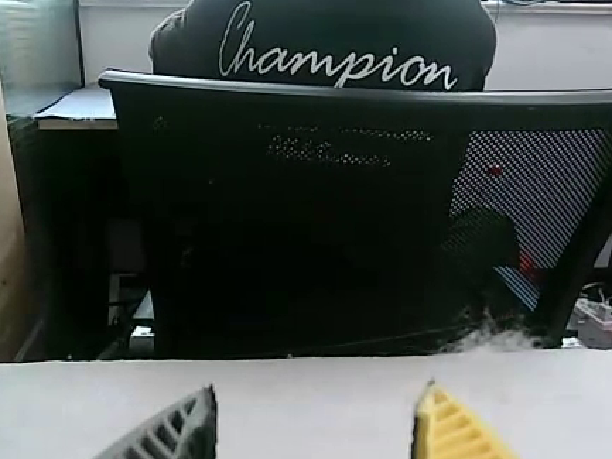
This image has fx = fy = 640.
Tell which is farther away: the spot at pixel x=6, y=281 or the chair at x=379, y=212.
The spot at pixel x=6, y=281.

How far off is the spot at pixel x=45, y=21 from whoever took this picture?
155.5 centimeters.

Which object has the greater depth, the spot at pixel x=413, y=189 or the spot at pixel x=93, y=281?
The spot at pixel x=93, y=281.

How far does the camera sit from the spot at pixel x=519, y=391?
43.0 centimeters.

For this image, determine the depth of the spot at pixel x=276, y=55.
75.2 centimeters.

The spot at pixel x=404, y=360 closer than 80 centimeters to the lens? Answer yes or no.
Yes.

